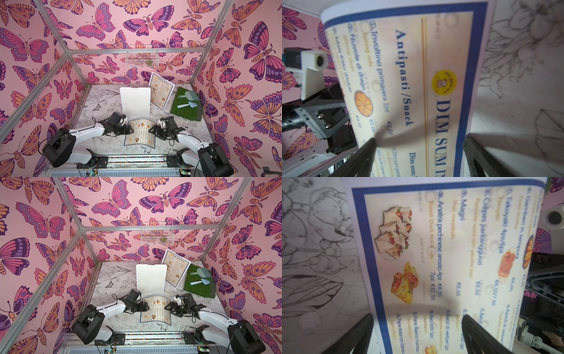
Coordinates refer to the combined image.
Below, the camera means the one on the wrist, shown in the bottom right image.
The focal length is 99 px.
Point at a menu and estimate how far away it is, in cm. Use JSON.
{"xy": [419, 253], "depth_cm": 8.7}
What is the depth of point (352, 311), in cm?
8.6
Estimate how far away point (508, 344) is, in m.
0.140
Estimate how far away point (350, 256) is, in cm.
7.8
